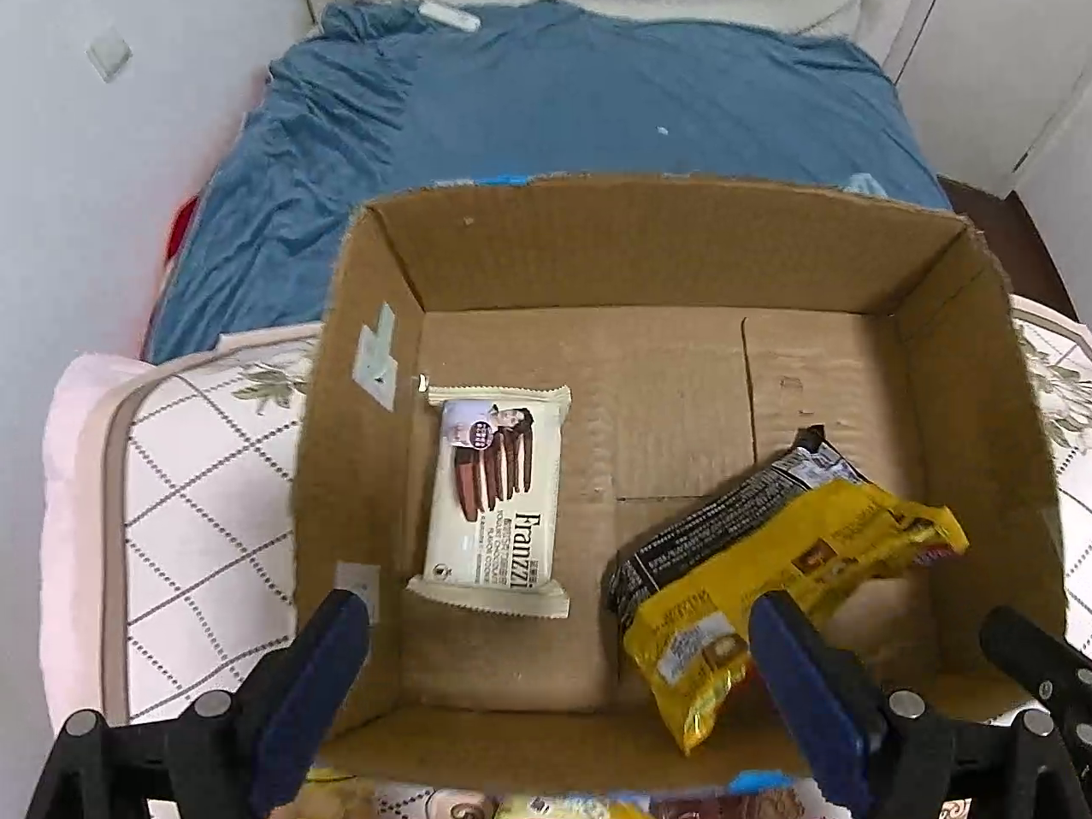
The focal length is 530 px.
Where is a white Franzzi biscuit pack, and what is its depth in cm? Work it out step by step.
Pixel: (492, 515)
Opposite edges: (489, 610), (490, 387)
Size in pixels = √((490 - 489)² + (610 - 387)²) = 223 px
Real size ≈ 11.5 cm
Distance from the camera = focal length × real size / size in pixels = 530 × 11.5 / 223 = 27.3 cm
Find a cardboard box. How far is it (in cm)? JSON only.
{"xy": [706, 319], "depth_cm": 31.3}
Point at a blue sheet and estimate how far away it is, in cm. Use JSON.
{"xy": [383, 103], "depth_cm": 85.5}
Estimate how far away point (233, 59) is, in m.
0.73
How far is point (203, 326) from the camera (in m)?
0.68
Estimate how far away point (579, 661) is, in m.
0.26
